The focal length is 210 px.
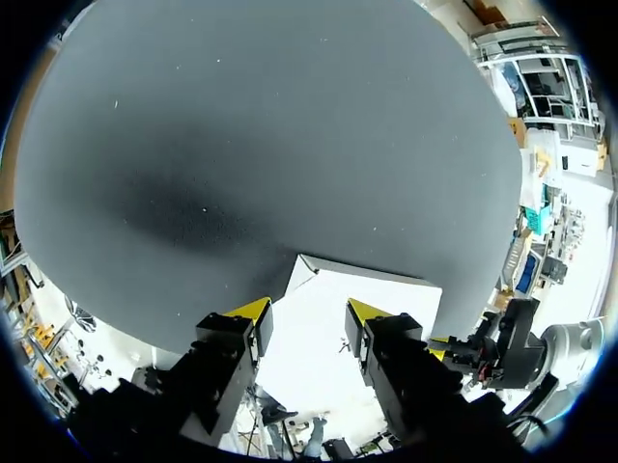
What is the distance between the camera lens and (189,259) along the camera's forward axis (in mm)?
161

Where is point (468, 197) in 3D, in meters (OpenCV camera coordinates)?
(0.265, -0.050, 0.264)

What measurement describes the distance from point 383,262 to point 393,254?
0.054ft

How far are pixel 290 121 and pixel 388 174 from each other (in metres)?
0.116

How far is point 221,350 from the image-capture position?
6.2cm

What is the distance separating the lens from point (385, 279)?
0.190m

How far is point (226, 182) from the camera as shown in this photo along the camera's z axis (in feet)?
0.519

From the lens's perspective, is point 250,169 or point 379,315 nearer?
point 379,315

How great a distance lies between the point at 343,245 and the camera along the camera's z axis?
20.4cm

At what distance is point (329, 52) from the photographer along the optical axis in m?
0.155

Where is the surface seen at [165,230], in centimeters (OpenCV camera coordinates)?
(-12.9, 0.3, 14.8)

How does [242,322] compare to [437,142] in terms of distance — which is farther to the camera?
[437,142]

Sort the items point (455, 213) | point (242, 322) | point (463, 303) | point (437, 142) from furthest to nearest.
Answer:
point (463, 303)
point (455, 213)
point (437, 142)
point (242, 322)

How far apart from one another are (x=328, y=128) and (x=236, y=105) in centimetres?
8.7

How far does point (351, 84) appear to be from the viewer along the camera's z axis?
0.559 feet

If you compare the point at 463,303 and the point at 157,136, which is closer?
the point at 157,136

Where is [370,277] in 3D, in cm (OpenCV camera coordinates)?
(5.5, 4.6, 17.8)

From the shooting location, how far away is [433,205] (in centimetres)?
23.6

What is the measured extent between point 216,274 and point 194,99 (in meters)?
0.161

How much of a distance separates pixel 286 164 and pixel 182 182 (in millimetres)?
92

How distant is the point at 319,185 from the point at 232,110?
0.344 feet

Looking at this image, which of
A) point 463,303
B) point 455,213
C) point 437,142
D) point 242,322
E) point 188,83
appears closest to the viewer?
point 242,322

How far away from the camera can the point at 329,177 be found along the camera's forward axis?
7.28 inches
